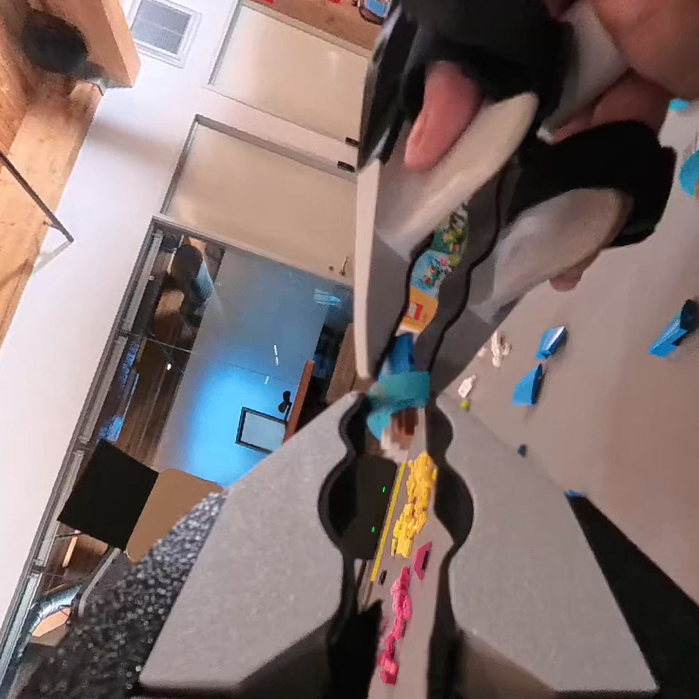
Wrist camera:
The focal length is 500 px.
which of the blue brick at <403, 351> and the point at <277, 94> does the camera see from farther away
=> the point at <277, 94>
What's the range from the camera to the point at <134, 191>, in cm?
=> Around 443.9 centimeters.
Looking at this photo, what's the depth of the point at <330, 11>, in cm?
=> Somewhere near 349.8 centimeters.
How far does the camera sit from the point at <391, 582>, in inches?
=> 18.0 inches or so.
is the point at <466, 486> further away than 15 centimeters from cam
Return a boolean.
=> False
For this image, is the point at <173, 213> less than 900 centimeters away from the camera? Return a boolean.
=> True
